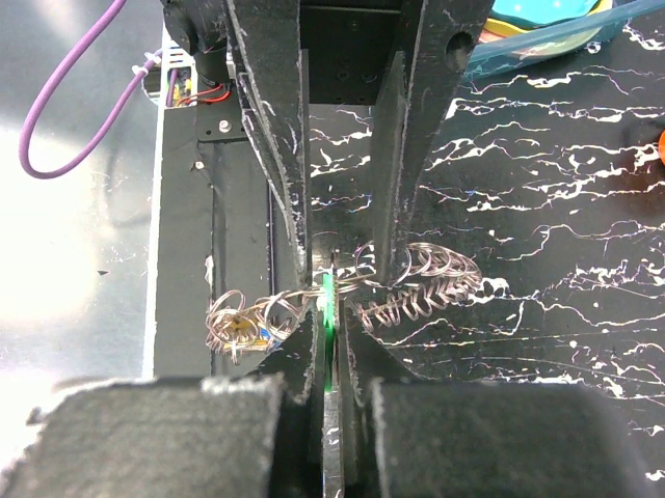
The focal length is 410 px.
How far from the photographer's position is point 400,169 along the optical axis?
0.418 ft

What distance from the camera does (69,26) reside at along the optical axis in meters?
0.524

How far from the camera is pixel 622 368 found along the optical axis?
0.394 meters

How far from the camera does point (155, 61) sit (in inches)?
19.79

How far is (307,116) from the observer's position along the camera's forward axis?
11.9 centimetres

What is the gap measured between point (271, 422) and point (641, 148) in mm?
563

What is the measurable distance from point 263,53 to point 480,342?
14.42 inches

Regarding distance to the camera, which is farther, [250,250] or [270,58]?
[250,250]

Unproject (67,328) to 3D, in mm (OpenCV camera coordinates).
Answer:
(-277, 77, 415)

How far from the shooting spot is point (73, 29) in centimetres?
52.2

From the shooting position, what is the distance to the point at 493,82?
48.7 cm

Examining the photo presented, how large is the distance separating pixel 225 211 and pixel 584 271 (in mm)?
386

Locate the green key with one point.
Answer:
(328, 306)

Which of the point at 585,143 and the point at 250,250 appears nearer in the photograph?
the point at 250,250

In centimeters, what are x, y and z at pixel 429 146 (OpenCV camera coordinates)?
(2.9, -3.3, 12.5)

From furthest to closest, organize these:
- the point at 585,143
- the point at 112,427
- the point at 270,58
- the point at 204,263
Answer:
the point at 585,143
the point at 204,263
the point at 270,58
the point at 112,427

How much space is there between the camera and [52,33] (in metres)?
0.521

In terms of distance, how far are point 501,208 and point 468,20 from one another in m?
0.365
